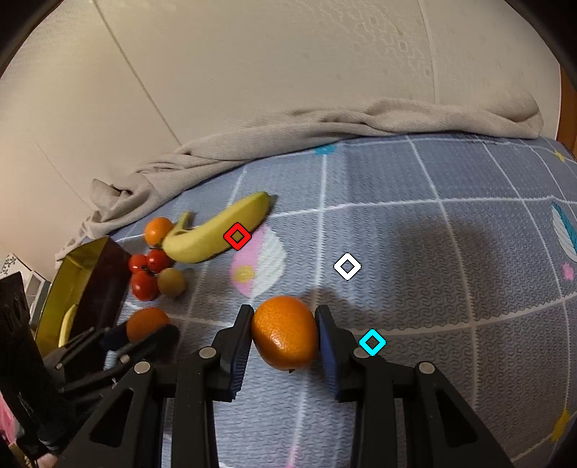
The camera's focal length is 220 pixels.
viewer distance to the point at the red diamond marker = 189 mm
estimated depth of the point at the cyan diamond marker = 113 mm
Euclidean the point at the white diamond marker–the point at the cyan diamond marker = 56 mm
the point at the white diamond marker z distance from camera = 149 mm
